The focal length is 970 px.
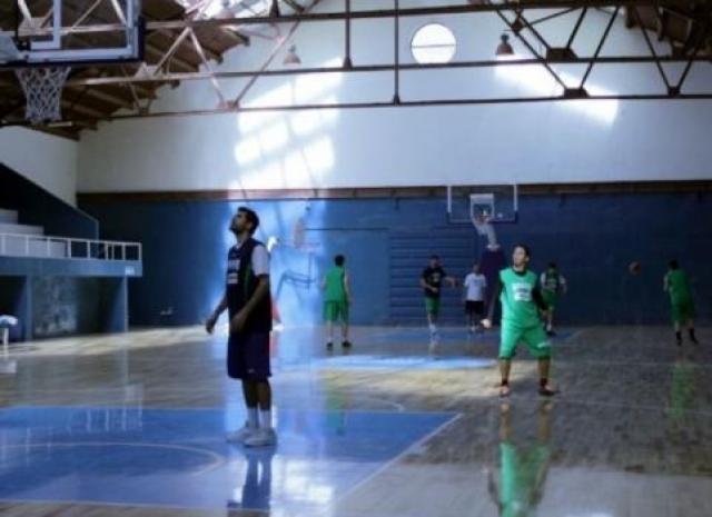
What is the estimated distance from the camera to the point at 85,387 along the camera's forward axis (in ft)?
43.7

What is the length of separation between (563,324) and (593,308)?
1023 millimetres

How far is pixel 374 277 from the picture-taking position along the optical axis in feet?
101

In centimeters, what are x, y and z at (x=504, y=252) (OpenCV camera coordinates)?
(458, -17, 2989)

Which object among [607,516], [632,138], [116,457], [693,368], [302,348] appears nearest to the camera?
[607,516]

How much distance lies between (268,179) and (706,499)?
26093mm

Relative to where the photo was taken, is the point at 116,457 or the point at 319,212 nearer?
the point at 116,457

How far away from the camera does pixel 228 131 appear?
31750mm

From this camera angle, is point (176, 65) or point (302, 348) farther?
point (176, 65)

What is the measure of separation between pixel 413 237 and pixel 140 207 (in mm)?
9245

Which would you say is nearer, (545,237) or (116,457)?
(116,457)

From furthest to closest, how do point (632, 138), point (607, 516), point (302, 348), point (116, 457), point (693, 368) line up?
point (632, 138) > point (302, 348) > point (693, 368) > point (116, 457) > point (607, 516)

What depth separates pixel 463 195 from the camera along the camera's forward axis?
30.3 meters

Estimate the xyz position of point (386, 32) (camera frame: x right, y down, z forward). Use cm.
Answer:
(96, -709, 3044)

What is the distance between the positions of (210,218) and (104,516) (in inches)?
1040

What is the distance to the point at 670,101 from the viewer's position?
29.2m

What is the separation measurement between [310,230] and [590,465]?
79.5ft

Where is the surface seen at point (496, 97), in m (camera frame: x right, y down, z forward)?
(4.34, -4.97, 29.89)

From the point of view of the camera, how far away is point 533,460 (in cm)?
760

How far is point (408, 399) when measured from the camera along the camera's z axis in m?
11.6

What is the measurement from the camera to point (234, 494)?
257 inches

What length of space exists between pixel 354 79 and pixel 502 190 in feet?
19.4

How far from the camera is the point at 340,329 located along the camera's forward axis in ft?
90.2
